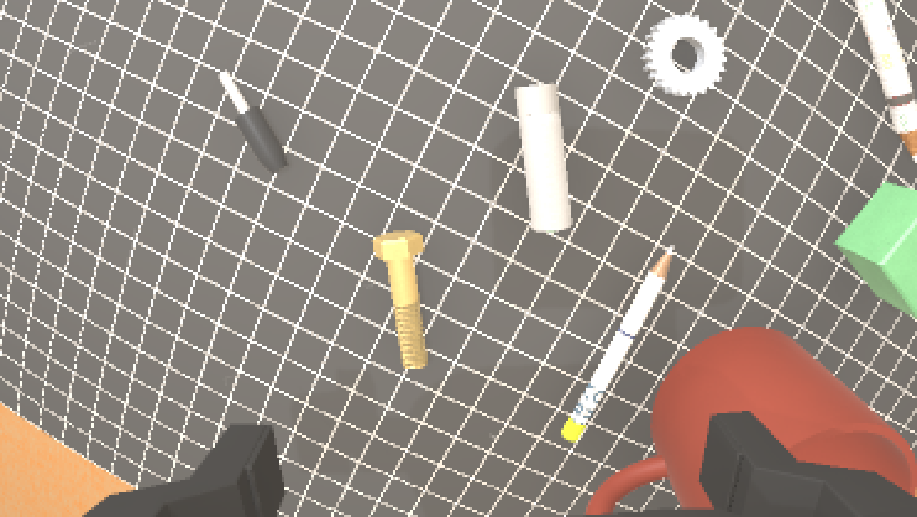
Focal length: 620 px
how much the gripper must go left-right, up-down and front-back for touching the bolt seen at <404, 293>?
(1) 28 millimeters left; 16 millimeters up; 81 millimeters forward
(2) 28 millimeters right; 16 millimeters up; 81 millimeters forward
1

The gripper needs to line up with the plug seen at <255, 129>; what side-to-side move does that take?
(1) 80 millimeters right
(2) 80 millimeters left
2

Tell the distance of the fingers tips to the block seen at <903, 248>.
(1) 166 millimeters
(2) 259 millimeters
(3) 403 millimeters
1

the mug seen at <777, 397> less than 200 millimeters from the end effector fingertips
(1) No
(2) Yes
2

